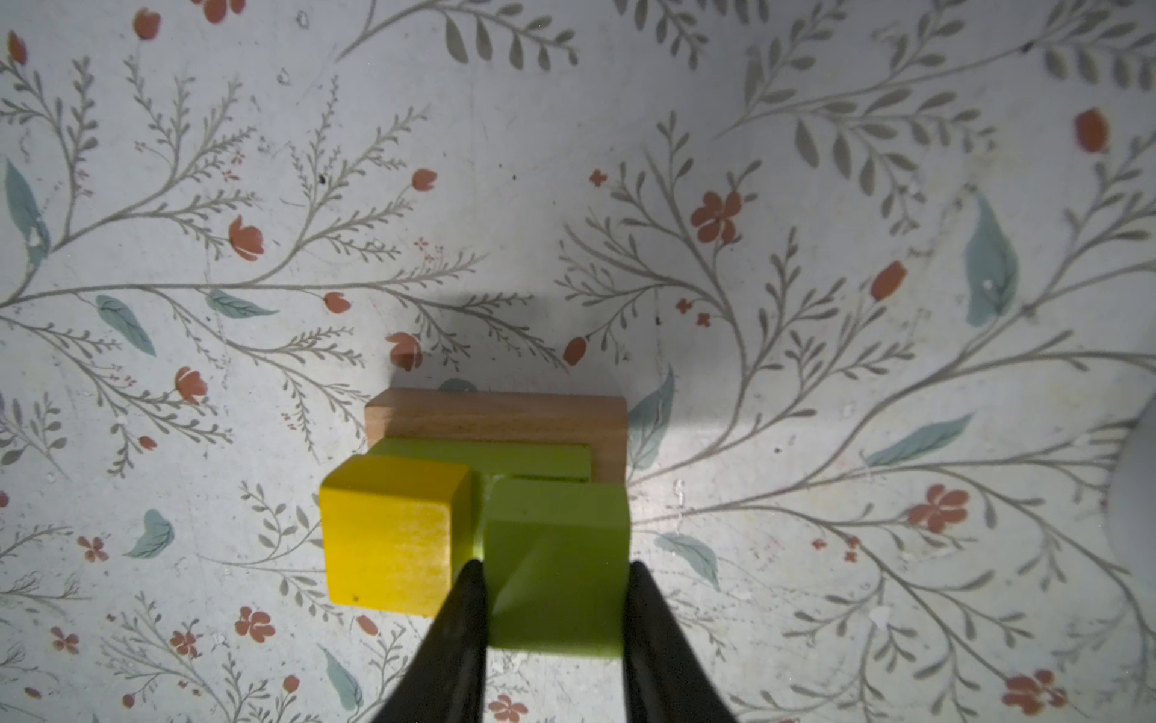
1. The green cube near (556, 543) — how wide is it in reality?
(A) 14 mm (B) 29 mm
B
